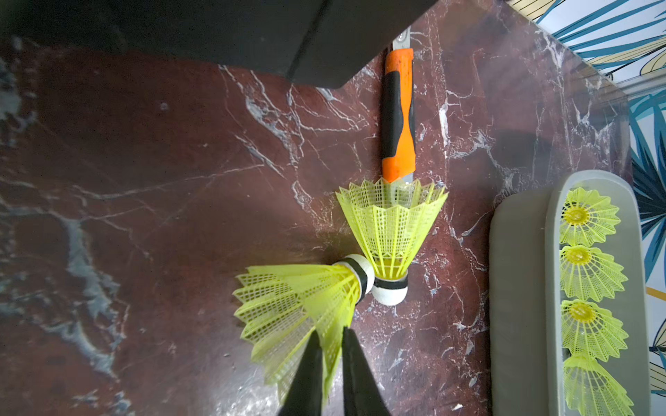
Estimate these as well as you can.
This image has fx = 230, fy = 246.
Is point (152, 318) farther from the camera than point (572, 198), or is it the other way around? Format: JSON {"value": "point (572, 198)"}
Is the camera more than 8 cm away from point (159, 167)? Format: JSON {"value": true}
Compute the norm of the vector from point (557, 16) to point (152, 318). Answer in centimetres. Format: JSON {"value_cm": 59.4}
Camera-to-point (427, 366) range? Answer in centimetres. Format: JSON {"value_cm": 19.7}
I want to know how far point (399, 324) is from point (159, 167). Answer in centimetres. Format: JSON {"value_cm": 18.7}
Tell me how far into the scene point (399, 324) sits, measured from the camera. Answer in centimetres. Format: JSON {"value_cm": 18.4}
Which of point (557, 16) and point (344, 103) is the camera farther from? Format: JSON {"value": "point (557, 16)"}
